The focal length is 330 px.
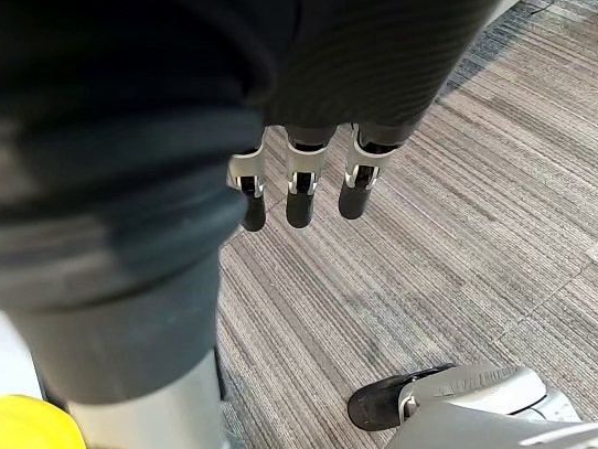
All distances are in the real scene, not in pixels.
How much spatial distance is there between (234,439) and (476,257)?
49.4cm

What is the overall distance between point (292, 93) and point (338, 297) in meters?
0.547

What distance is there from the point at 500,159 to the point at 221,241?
0.666m

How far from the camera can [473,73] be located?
689mm

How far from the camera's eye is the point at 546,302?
0.503 metres

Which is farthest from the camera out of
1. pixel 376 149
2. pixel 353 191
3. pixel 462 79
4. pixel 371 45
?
pixel 462 79

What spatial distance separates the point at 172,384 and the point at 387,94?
7.4 cm

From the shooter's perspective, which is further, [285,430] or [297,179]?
[285,430]

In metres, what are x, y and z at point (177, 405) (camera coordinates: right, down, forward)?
(-0.023, 0.035, 0.060)

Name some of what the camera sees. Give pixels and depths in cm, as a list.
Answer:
- carpet [465, 184]: 60.7 cm

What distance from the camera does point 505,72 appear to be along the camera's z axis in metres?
0.670

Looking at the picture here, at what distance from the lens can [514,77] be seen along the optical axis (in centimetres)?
66.0

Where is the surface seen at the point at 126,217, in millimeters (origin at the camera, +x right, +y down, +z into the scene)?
(-26, -1, 48)

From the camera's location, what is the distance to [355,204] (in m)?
0.179

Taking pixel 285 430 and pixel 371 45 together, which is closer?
pixel 371 45

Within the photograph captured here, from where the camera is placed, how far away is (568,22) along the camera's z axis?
2.205 ft

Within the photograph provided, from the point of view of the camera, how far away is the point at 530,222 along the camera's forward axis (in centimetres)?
55.3

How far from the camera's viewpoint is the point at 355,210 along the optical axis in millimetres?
185
